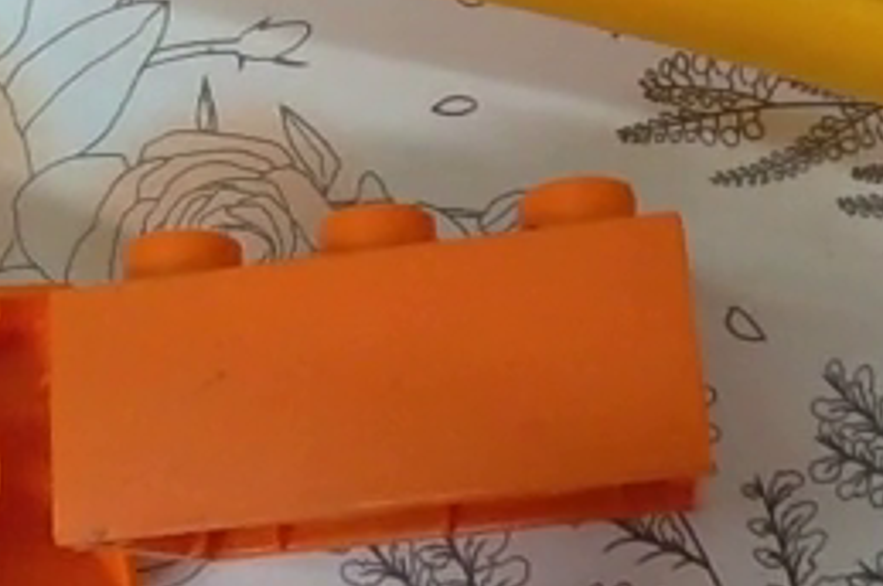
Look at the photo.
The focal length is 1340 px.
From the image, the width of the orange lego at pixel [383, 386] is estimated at 4.7 centimetres.
